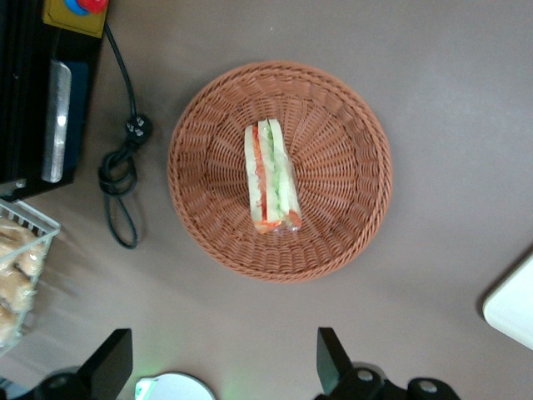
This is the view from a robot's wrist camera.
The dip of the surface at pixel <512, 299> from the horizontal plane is 2°.
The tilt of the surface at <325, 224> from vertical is 82°.
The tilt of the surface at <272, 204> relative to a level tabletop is 43°.
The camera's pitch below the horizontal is 70°.
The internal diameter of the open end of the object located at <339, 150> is 273mm.
